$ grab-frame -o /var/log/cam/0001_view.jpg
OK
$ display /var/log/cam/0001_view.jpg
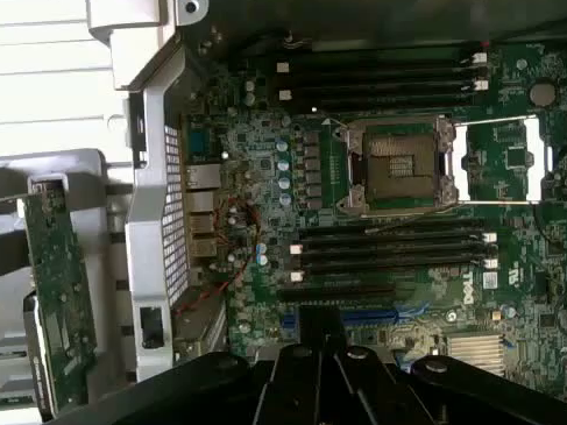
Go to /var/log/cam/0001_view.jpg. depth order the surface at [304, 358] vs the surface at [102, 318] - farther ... surface at [102, 318]
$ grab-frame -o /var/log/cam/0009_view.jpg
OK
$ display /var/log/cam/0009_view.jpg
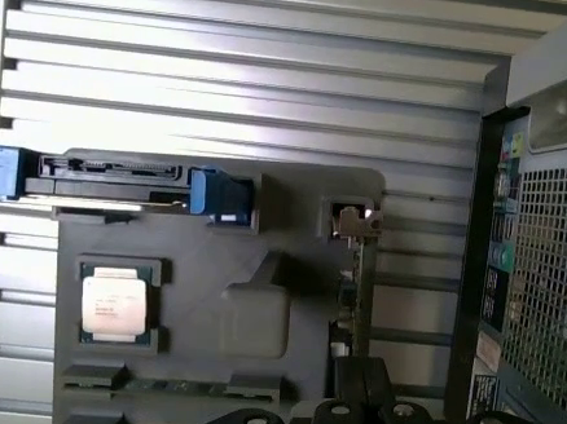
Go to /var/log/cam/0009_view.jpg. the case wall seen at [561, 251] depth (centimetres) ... 23.8
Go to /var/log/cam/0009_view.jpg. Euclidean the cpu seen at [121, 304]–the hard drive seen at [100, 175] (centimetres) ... 16.3
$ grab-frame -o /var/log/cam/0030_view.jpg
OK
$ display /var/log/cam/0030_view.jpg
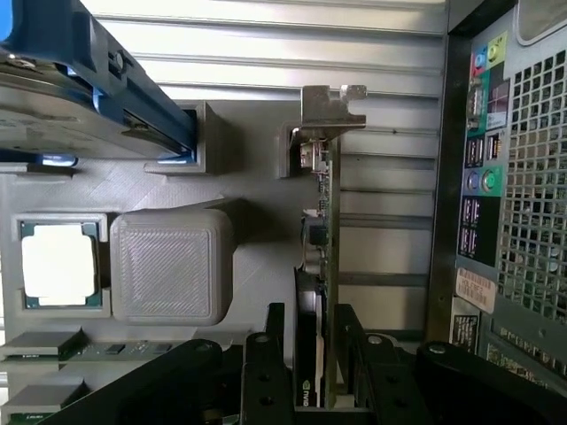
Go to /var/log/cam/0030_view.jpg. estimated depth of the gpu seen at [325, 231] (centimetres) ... 15.0
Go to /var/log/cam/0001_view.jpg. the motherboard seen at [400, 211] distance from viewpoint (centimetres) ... 35.6
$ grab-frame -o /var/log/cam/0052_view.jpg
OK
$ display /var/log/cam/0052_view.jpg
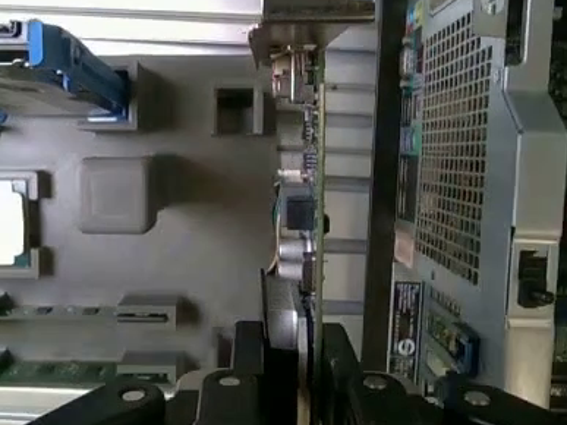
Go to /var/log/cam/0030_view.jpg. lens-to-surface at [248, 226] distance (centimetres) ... 22.4
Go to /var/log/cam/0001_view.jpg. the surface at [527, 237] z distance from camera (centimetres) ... 36.0
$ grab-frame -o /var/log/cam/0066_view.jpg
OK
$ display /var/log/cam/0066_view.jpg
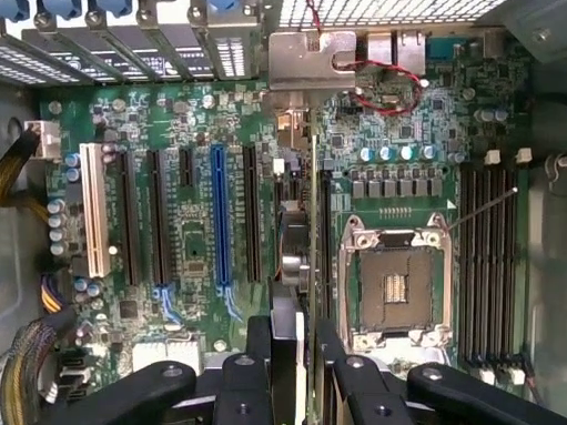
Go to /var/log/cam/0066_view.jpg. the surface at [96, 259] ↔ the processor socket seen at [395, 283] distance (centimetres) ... 19.8
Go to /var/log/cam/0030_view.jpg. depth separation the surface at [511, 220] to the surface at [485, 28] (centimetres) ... 2.6
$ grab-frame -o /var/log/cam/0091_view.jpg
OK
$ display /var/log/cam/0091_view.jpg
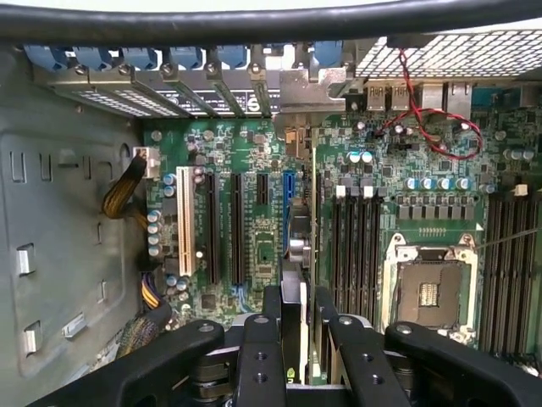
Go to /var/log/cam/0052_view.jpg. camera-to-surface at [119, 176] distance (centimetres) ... 21.3
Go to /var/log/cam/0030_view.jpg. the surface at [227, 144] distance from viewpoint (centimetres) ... 22.1
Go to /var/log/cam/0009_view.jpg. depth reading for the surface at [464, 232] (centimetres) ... 35.1
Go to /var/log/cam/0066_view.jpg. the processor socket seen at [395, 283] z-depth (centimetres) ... 30.1
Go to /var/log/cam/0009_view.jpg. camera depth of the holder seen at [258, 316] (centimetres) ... 21.1
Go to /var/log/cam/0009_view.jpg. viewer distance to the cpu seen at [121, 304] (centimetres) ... 34.3
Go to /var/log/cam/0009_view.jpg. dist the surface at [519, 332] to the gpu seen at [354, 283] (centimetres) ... 9.6
